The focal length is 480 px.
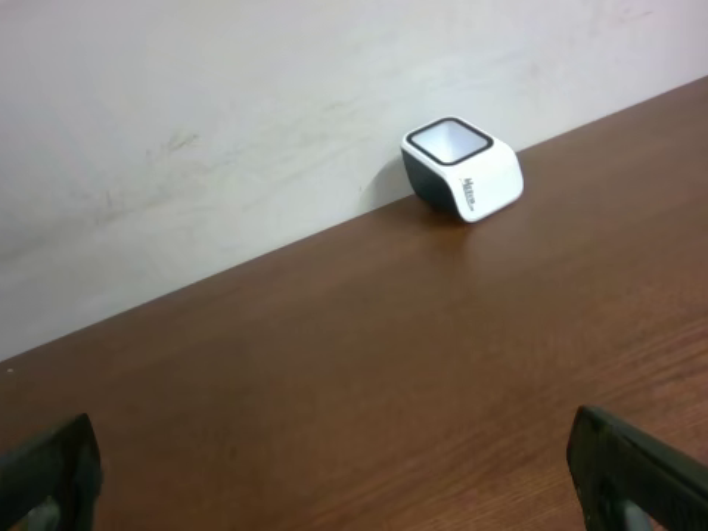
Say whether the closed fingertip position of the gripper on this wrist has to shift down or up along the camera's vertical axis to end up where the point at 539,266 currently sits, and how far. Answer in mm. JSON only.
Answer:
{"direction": "up", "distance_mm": 33}

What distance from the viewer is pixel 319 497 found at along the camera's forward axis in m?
0.294

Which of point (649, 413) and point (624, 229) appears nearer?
point (649, 413)

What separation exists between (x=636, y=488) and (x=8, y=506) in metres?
0.094

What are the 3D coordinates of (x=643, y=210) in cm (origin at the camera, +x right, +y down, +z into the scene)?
(27.4, -5.2, 46.0)

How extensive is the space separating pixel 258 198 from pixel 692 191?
465 mm

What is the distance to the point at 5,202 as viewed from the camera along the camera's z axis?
1.741ft

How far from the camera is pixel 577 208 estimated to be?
49.8 cm

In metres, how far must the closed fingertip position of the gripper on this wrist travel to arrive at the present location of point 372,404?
0.263

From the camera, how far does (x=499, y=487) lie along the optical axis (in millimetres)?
268

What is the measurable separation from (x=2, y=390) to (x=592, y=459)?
0.645 m

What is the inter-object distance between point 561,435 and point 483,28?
0.500 meters

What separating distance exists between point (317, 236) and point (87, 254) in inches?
11.30

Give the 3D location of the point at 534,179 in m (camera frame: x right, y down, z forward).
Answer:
(0.218, -0.104, 0.586)

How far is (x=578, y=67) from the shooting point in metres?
0.647

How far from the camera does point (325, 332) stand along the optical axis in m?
0.443

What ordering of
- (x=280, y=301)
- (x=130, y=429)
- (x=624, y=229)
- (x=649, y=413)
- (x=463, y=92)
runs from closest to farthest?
(x=649, y=413)
(x=130, y=429)
(x=624, y=229)
(x=280, y=301)
(x=463, y=92)

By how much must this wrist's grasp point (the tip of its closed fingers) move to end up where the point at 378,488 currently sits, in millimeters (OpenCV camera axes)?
(19, 101, 193)

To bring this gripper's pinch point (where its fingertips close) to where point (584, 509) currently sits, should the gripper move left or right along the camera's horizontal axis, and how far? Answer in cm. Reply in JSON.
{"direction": "right", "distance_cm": 4.7}

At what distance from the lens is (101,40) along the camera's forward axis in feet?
1.620

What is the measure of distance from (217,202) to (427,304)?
0.308m

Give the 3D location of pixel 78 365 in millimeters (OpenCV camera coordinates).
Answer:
(-314, 113, 531)

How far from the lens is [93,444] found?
9.3 cm

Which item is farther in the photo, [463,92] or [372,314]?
[463,92]

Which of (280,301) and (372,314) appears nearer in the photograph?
(372,314)

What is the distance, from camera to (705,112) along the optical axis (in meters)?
0.602

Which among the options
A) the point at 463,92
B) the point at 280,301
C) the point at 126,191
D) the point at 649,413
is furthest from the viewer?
the point at 463,92
